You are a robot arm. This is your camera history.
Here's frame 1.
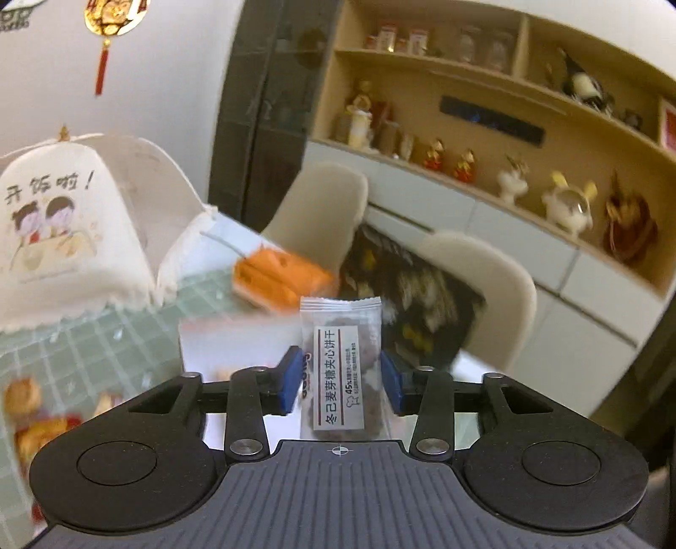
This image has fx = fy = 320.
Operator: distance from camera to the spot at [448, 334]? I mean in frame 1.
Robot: 41.3 cm
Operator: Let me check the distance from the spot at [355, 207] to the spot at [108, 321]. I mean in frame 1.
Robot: 100.5 cm
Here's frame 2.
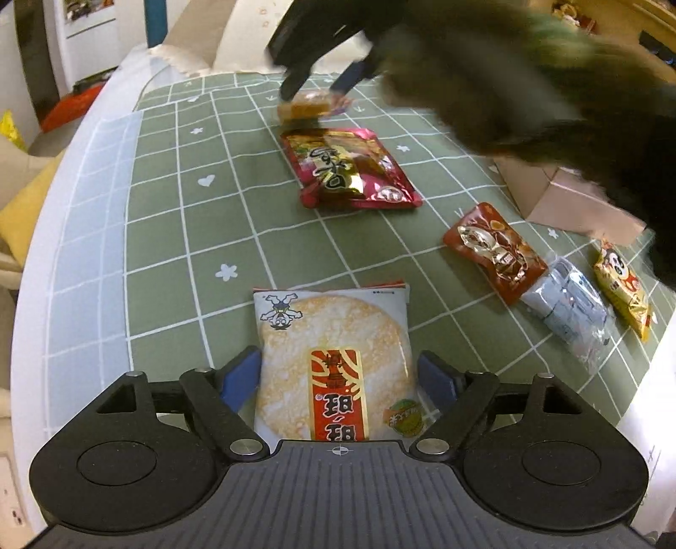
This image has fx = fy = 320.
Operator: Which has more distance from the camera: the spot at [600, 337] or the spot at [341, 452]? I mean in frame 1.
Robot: the spot at [600, 337]
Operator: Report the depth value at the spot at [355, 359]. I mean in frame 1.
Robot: 13.9 cm
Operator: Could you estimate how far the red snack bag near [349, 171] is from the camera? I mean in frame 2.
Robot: 23.6 cm
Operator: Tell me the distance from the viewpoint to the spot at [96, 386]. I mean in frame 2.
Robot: 13.4 cm
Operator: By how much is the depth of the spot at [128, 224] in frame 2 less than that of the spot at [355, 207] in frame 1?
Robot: 102.6 cm
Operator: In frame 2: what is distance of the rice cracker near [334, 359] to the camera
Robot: 14.3 cm
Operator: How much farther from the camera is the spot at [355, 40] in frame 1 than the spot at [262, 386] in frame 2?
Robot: 110.7 cm
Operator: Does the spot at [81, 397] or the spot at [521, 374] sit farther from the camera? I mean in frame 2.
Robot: the spot at [521, 374]
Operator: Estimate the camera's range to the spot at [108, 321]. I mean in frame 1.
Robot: 37.8 cm
